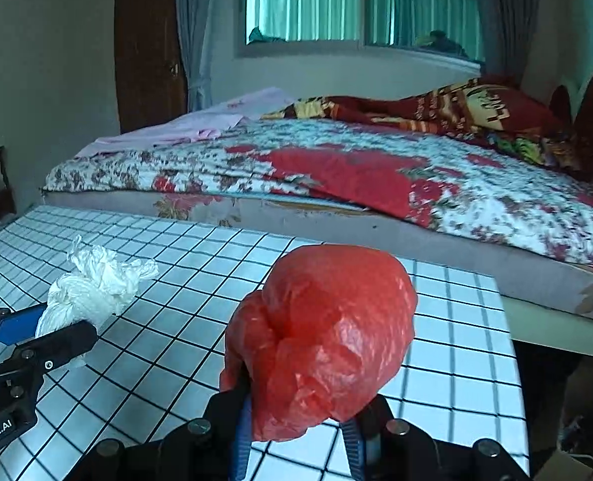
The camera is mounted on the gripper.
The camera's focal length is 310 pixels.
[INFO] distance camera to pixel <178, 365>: 256 millimeters
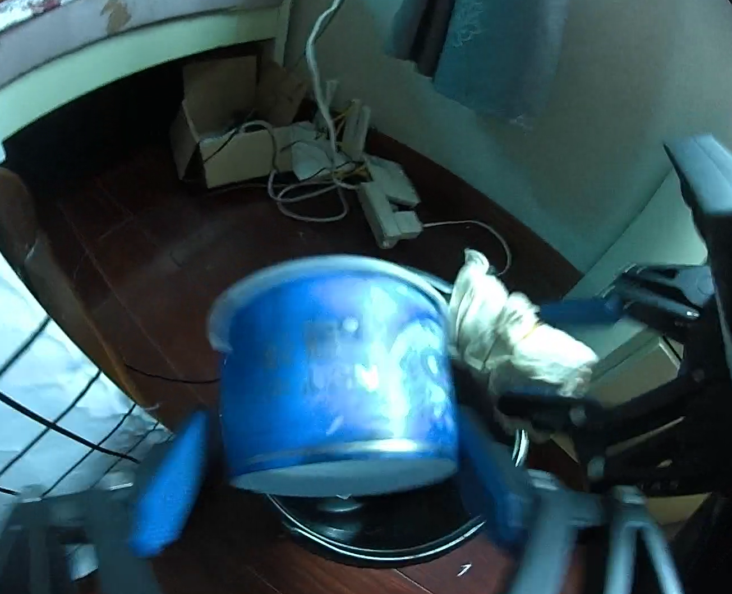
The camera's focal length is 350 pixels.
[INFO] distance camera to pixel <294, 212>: 652 millimeters
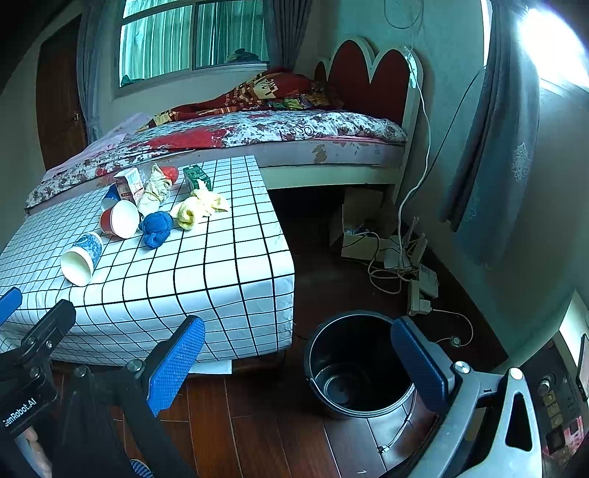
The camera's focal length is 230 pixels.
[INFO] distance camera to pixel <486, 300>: 614 millimeters
